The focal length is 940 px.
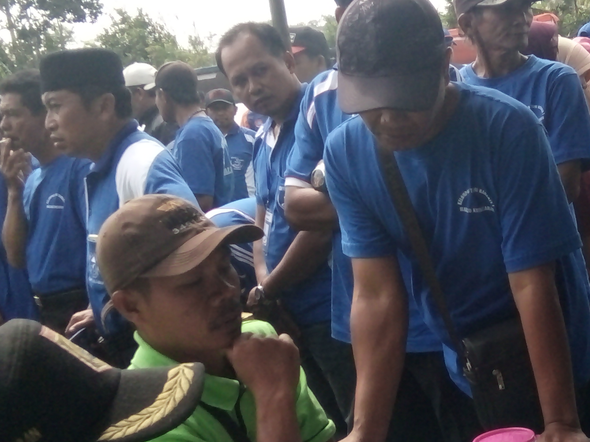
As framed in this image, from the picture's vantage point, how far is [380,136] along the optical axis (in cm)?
257

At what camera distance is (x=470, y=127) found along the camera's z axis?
2579 millimetres

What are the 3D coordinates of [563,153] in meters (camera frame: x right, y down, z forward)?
(1.12, -0.29, 3.85)

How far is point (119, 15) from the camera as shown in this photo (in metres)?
42.0

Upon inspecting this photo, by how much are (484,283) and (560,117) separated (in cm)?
154

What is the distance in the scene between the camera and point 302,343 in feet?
12.8

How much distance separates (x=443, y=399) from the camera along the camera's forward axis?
9.42ft

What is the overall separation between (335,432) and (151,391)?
1076 mm

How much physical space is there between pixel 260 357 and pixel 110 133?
2363 mm

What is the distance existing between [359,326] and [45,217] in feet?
8.26

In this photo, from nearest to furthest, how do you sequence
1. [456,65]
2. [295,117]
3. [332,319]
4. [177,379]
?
[177,379], [332,319], [295,117], [456,65]

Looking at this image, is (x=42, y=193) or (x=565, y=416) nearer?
(x=565, y=416)

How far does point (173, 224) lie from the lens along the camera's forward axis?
7.53 feet

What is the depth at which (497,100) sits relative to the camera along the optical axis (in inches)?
103

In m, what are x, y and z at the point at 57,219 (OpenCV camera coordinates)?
(-1.12, 0.00, 4.78)

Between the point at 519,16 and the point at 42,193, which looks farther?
the point at 42,193

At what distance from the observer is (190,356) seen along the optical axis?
2258 mm

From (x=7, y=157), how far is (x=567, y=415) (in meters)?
3.96

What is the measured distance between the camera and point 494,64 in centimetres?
414

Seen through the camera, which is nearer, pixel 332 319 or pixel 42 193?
pixel 332 319

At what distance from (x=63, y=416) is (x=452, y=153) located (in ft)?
4.81

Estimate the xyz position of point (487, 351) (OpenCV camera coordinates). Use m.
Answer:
(0.52, 0.35, 2.50)

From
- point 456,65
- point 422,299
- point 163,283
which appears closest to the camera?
point 163,283
